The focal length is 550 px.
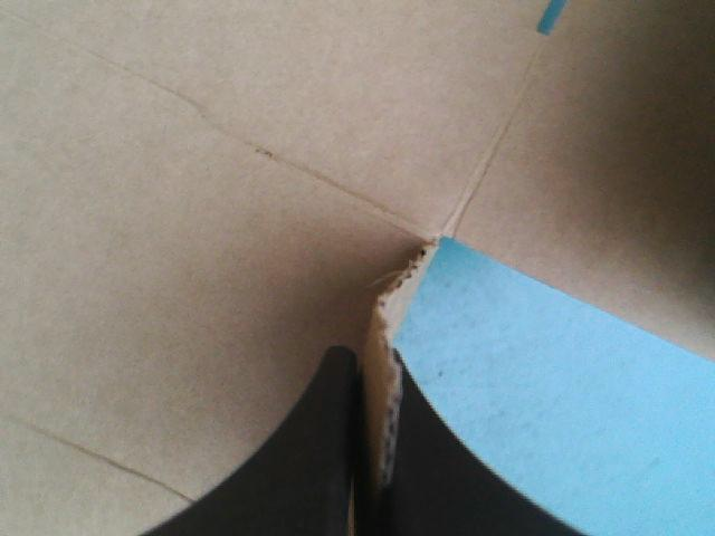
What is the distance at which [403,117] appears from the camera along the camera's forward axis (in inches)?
8.60

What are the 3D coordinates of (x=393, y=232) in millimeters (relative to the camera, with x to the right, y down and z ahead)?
(15, -4, 222)

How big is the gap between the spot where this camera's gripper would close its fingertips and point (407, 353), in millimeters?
111

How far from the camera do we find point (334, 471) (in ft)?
0.24

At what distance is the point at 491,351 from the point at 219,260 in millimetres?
121

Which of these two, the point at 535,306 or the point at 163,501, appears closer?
the point at 163,501

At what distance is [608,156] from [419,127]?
86 millimetres

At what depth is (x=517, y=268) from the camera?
236 millimetres

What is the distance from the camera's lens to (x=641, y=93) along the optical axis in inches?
9.46

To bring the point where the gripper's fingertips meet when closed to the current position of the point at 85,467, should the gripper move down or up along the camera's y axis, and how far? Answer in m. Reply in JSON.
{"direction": "down", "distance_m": 0.050}

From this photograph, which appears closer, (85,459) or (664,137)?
(85,459)

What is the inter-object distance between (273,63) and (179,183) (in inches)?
2.21

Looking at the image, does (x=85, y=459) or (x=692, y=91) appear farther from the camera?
(x=692, y=91)

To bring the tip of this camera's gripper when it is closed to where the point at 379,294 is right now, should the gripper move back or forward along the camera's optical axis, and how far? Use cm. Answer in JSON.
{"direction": "forward", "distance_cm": 10.0}

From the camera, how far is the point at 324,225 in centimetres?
21.5

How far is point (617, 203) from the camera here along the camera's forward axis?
0.24 m

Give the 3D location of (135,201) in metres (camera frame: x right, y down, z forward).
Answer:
(-0.078, -0.014, 0.198)

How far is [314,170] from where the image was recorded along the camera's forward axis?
0.695 ft

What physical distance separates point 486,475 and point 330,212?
0.490ft

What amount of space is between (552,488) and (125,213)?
0.22m

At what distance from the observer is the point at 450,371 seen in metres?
0.24

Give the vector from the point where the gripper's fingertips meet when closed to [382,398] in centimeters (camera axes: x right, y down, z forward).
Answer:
(0.3, -0.5, -2.7)

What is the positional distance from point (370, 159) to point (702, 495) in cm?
23.6

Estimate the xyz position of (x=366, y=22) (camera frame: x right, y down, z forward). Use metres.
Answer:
(0.004, -0.084, 0.212)

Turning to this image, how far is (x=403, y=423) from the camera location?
0.09m
